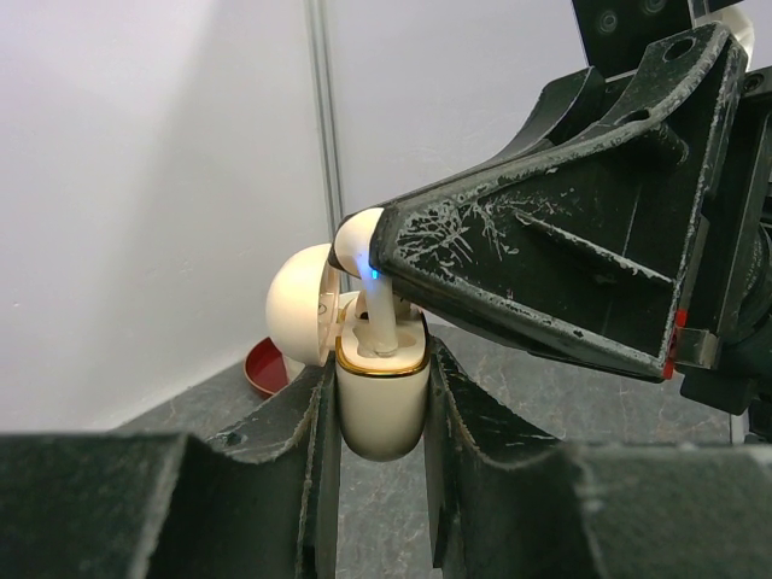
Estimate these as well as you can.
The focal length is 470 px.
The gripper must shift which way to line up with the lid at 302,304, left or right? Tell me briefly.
Left, judging by the image.
